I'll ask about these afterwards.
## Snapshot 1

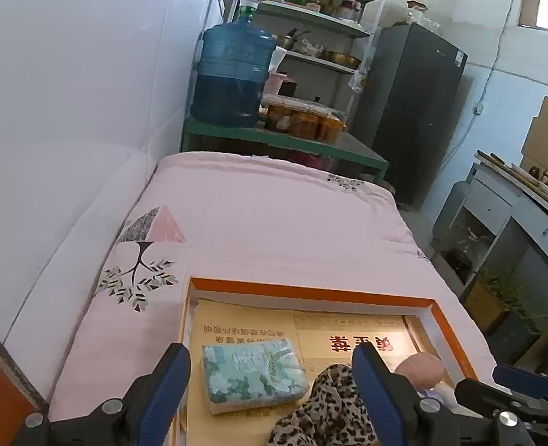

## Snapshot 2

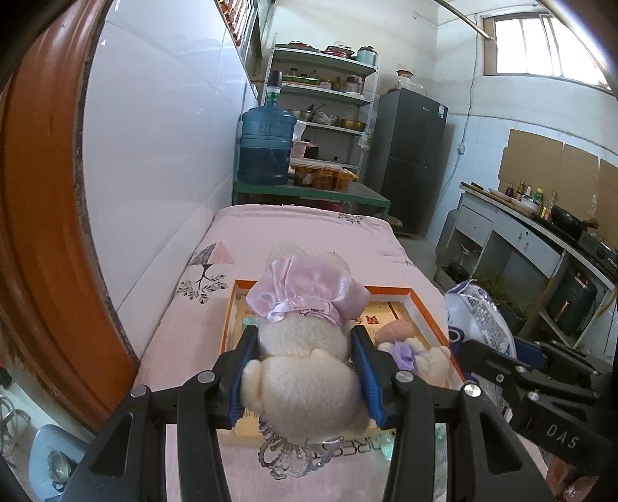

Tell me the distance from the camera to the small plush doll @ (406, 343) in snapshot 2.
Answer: 260 millimeters
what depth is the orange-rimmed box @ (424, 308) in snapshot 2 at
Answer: 349 millimeters
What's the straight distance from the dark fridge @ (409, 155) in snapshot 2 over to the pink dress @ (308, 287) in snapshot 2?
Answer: 2302 millimeters
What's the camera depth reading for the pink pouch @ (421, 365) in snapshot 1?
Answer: 217 millimeters
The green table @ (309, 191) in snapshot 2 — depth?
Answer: 1101 millimeters
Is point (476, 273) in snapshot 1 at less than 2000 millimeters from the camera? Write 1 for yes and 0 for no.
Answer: 1
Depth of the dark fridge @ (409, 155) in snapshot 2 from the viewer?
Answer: 1898 millimeters
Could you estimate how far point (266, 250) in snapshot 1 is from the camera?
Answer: 391 millimeters
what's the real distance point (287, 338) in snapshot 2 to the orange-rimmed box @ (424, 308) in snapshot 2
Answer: 324 millimeters
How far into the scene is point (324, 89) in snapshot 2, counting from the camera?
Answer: 1683 millimeters
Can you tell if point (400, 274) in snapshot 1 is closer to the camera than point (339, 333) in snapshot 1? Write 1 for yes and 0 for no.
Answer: 0
